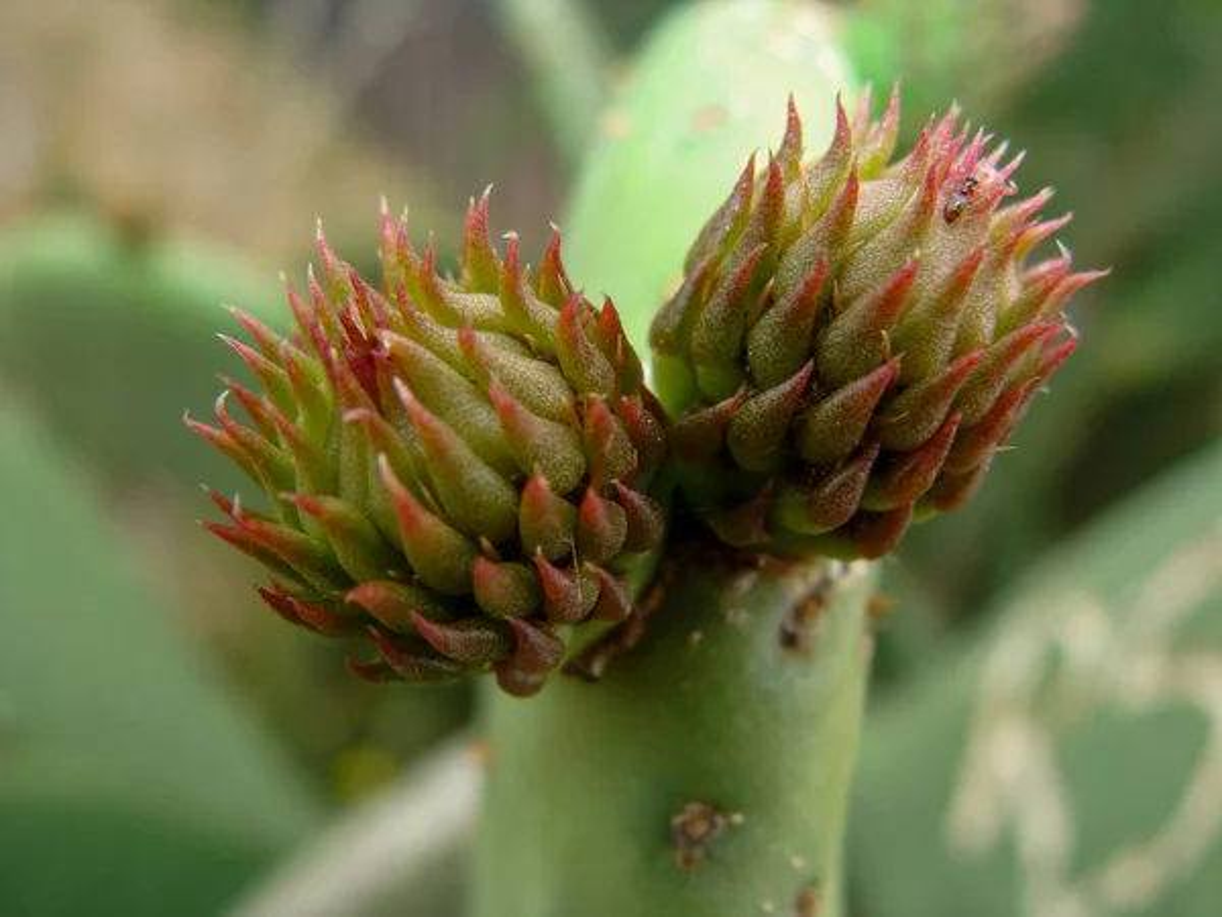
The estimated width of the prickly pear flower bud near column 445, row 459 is 2.2 cm.
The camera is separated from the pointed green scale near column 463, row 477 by 9.2 cm.
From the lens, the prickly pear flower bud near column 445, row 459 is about 9.1 cm away.
